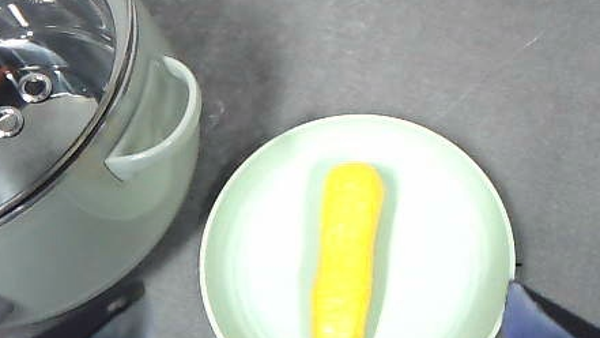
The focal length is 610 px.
the lid depth along approach from the jaw tips (centimeters) ... 33.8
the plate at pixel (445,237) depth along approach from the jaw tips (centimeters) ... 25.0
the lid left/right of gripper ... left
